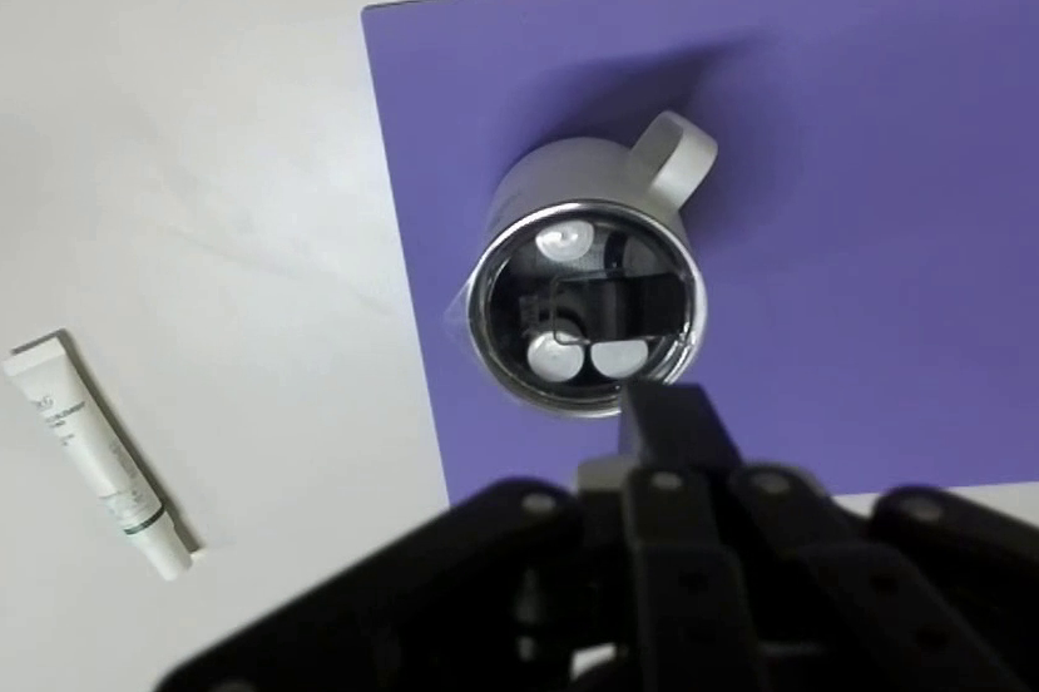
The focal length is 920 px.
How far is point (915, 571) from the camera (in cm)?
10.0
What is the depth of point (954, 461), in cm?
45.4
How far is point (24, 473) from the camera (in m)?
0.493
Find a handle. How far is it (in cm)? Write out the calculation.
Position in the image: (673, 152)
Edges: (648, 189), (696, 125)
Apparent size = sqrt((696 - 648)**2 + (189 - 125)**2) = 80 px
Actual size ~ 2.8 cm
Distance from the camera = focal length * actual size / apparent size = 920 * 2.8 / 80 = 32.2 cm
